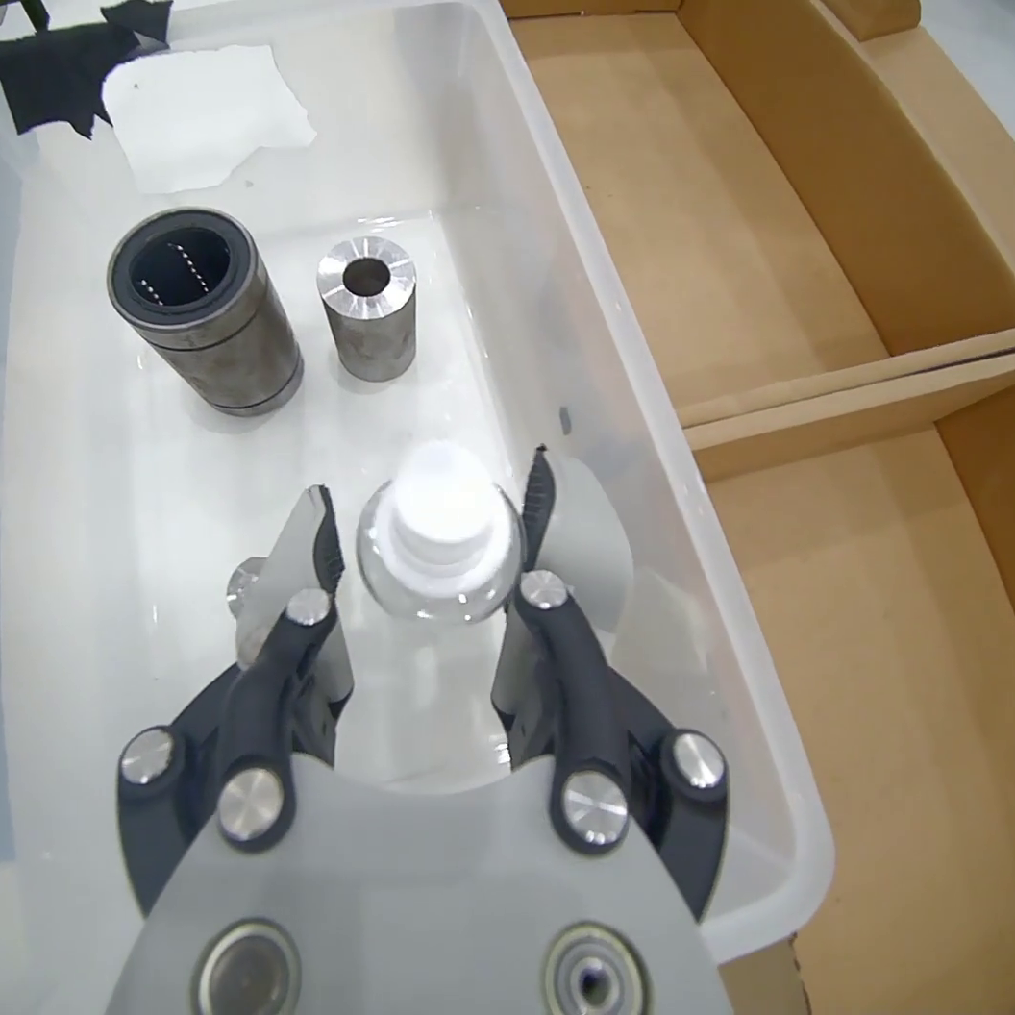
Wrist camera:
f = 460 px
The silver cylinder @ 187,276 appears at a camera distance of 177 mm.
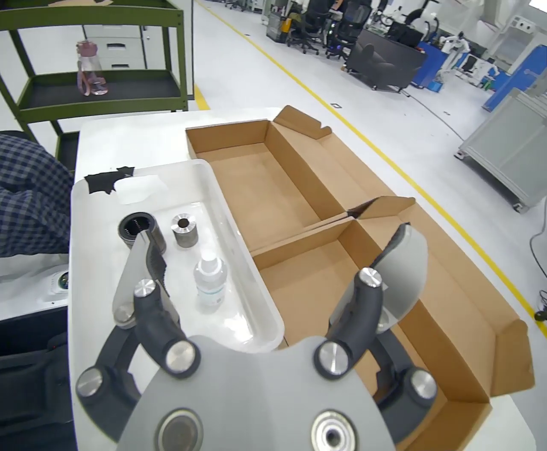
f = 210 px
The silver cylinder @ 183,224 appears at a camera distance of 338 mm.
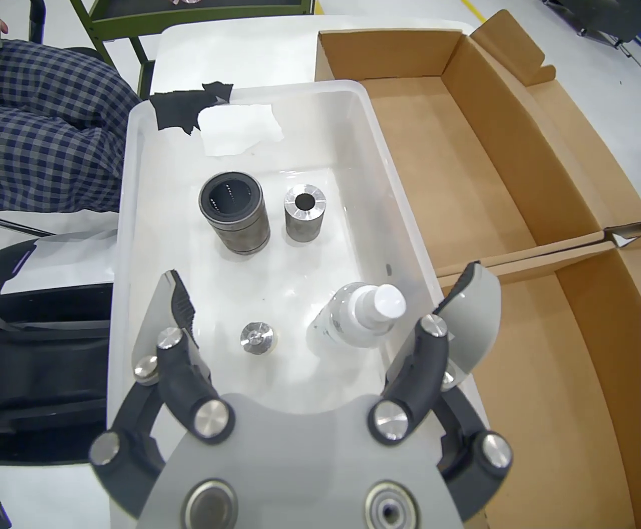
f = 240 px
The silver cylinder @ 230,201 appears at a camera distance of 226 mm.
